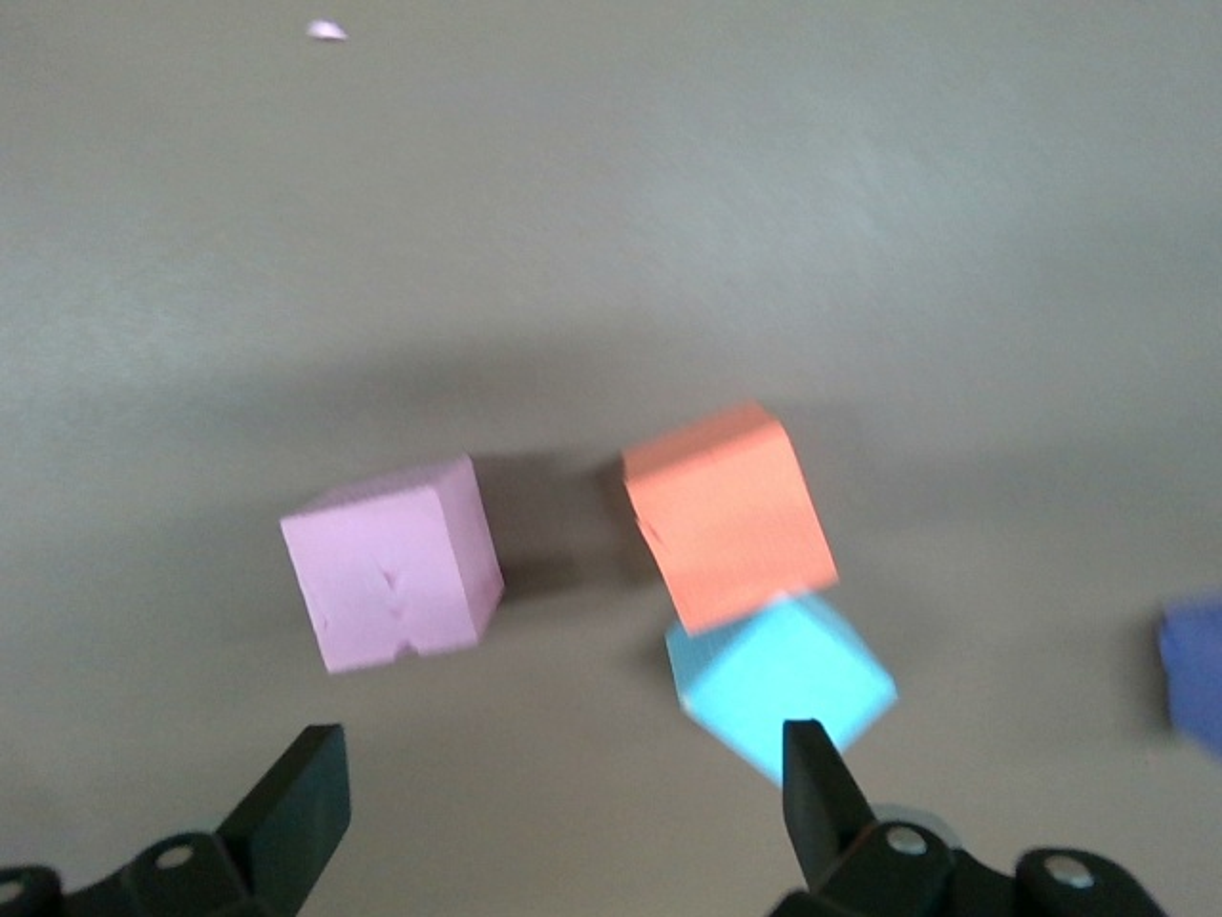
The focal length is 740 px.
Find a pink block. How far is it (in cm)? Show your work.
Location: (392, 554)
Edge pixels: (304, 592), (490, 544)
Size in pixels = √((490 − 304)² + (592 − 544)²) = 192 px
Real size ≈ 7.5 cm
Distance from the camera = focal length × real size ÷ size in pixels = 740 × 7.5 ÷ 192 = 28.9 cm
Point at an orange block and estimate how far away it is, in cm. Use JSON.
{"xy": [728, 520], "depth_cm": 26.3}
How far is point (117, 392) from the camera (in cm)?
31.5
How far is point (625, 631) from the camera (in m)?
0.34
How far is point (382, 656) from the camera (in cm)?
27.8
